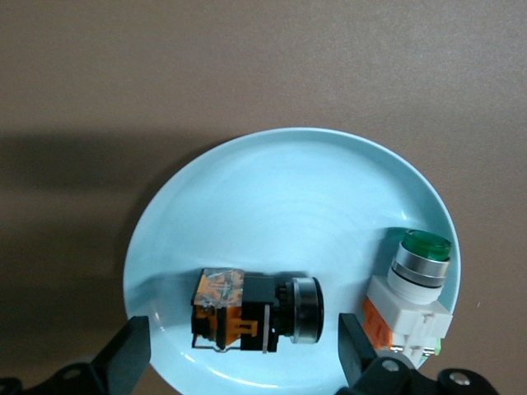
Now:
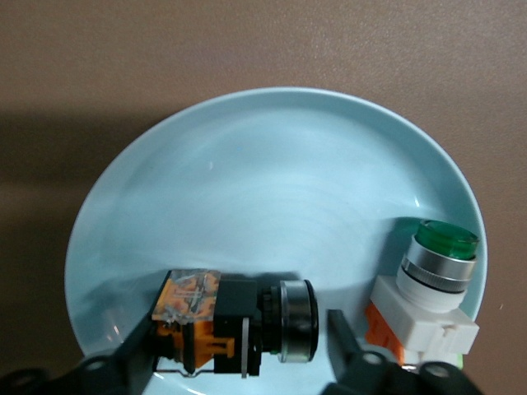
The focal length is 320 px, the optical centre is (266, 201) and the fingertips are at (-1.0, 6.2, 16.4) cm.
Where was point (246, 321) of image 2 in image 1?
[267, 307]
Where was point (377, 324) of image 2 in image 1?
[372, 315]
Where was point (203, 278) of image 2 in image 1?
[230, 275]
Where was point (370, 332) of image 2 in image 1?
[366, 322]
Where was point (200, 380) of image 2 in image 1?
[229, 355]
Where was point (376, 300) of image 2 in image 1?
[371, 296]
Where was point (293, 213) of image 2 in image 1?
[303, 223]
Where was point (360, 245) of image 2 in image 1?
[357, 250]
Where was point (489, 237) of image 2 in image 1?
[464, 244]
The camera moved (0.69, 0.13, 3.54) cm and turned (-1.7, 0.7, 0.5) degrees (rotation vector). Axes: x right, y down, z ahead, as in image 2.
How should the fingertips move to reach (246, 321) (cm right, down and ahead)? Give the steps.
Same point in image 1: (267, 307)
Lens distortion: small
Corrected for the turn = (267, 307) rotated by (1.7, -0.7, -0.5) degrees = (264, 297)
Shift in y = 297 - 321 = -24 px
Pixels from centre = 297 - 201 = 96 px
Depth = (focal length · move down - pixels from centre · move ahead) / shift = (320 · 0.13 - 96 · 3.54) / (-24) = (41.6 - 339.84) / (-24) = -298.24 / (-24) = 12.4 cm
Right of the camera = (x - centre x) · depth / focal length = (246 - 266) · 12.4 / 320 = -0.8 cm
Down from the camera = (y - centre y) · depth / focal length = (321 - 201) · 12.4 / 320 = 4.7 cm
From the fingertips = (right, down, depth) - fingertips = (-0.8, 4.7, 12.4) - (-1.0, 6.2, 16.4) = (0.2, -1.5, -4.0) cm
Between the fingers? no
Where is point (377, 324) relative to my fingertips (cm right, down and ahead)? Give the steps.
Same point in image 1: (372, 315)
Lens distortion: small
Corrected for the turn = (372, 315) rotated by (1.7, -0.7, -0.5) degrees = (368, 303)
Shift in y = 303 - 324 = -21 px
Pixels from centre = 303 - 201 = 102 px
Depth = (focal length · move down - pixels from centre · move ahead) / shift = (320 · 0.13 - 102 · 3.54) / (-21) = (41.6 - 361.08) / (-21) = -319.48 / (-21) = 15.2 cm
Right of the camera = (x - centre x) · depth / focal length = (377 - 266) · 15.2 / 320 = 5.3 cm
Down from the camera = (y - centre y) · depth / focal length = (324 - 201) · 15.2 / 320 = 5.8 cm
From the fingertips = (right, down, depth) - fingertips = (5.3, 5.8, 15.2) - (-1.0, 6.2, 16.4) = (6.3, -0.4, -1.2) cm
Between the fingers? no
